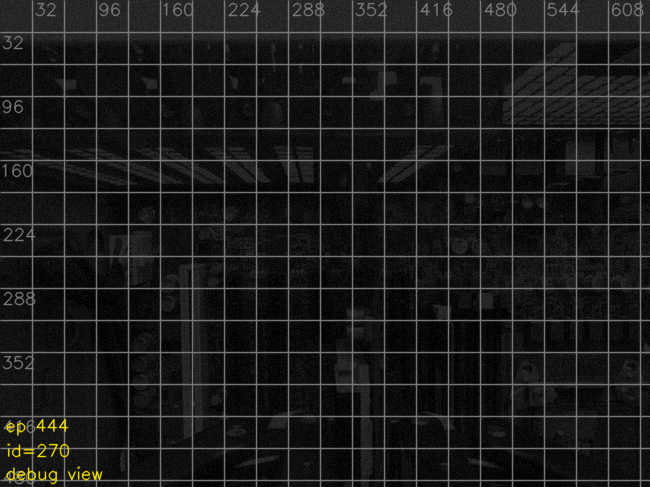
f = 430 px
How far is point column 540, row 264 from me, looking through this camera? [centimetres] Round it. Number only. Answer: 22
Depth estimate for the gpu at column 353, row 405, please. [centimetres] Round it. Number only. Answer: 13
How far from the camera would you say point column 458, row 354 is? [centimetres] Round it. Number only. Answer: 22
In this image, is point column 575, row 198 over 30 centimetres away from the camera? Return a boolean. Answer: False
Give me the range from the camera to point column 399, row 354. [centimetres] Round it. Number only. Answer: 22
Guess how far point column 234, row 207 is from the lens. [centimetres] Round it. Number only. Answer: 22
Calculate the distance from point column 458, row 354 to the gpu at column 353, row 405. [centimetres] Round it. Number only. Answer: 10
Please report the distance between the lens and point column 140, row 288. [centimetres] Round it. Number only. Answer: 22
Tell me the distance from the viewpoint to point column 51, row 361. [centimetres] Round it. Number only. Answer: 17
